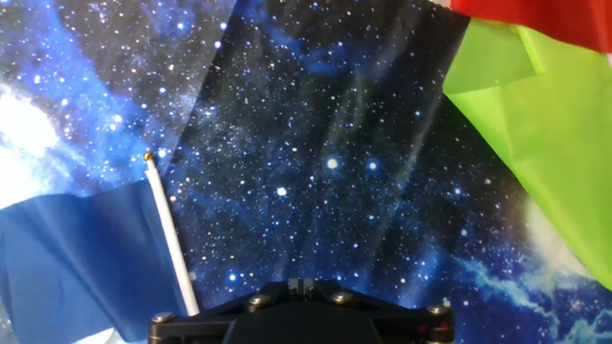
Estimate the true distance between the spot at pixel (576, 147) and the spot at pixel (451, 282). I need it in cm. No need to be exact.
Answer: 16 centimetres
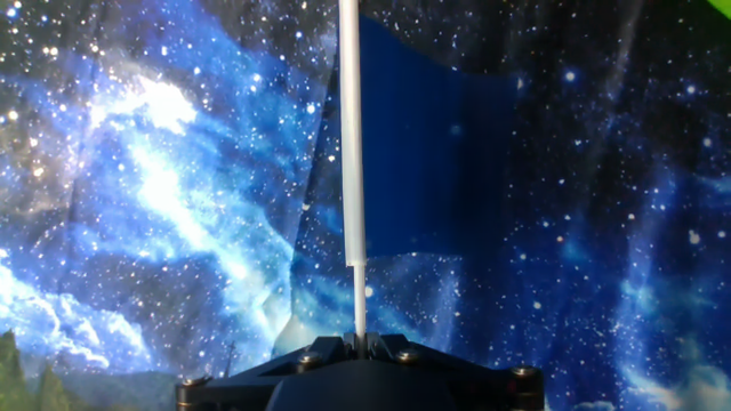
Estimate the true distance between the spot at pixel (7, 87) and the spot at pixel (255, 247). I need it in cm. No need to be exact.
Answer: 27 centimetres
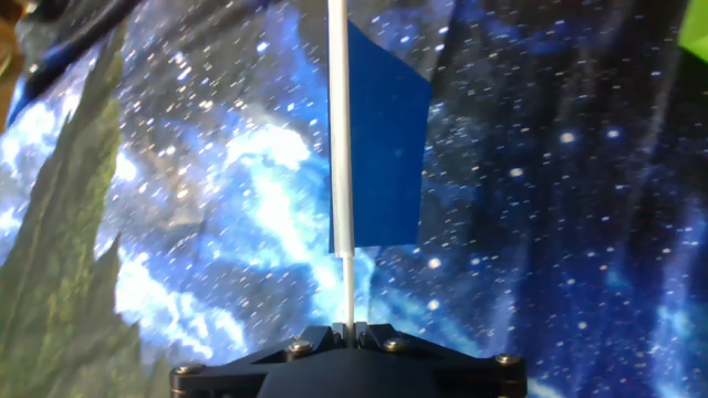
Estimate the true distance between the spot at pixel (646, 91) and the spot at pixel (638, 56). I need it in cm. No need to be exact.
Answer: 3 centimetres
